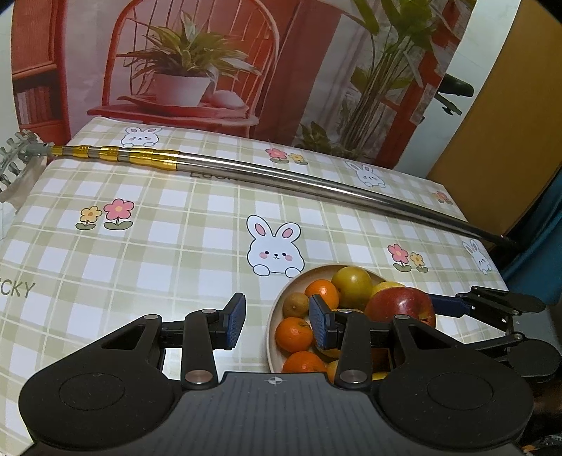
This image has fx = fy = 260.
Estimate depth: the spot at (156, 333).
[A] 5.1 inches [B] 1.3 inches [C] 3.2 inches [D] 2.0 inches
C
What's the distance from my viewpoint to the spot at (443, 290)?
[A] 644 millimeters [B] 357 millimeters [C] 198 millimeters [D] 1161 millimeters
B
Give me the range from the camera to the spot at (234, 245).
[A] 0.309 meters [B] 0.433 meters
A
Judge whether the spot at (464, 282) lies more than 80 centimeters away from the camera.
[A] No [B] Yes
A
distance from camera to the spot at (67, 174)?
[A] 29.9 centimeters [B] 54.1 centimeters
A
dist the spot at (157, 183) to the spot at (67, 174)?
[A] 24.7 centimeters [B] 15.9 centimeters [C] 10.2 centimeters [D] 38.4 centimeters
B
